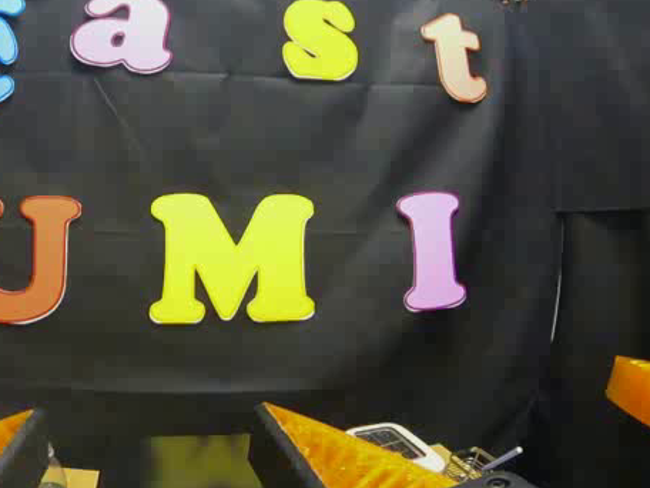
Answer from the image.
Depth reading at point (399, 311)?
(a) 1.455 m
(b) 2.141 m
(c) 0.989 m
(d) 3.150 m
(c) 0.989 m
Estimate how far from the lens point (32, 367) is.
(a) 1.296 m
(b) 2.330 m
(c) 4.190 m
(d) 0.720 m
(d) 0.720 m
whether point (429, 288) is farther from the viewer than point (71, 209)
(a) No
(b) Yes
(b) Yes
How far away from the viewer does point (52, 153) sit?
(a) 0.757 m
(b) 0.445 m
(a) 0.757 m
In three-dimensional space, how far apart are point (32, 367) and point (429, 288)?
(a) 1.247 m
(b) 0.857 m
(b) 0.857 m
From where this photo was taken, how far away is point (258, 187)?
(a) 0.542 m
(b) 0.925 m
(b) 0.925 m
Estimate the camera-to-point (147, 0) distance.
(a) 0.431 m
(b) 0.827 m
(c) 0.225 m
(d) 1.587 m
(b) 0.827 m
